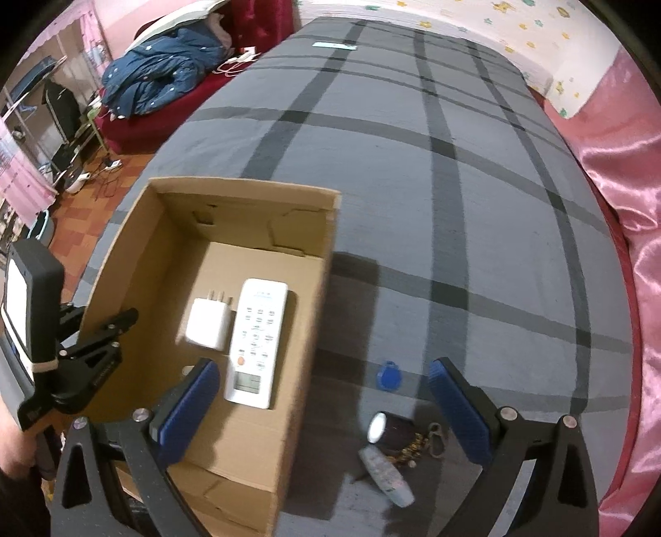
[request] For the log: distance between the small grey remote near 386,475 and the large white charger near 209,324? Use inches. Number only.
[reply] 9.7
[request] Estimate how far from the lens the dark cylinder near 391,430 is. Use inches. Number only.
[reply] 8.5
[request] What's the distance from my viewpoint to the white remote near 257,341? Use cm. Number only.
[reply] 24.9
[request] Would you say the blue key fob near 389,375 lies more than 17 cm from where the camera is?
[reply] Yes
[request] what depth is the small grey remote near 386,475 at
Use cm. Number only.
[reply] 20.4
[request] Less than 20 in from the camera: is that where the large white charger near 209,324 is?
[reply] Yes
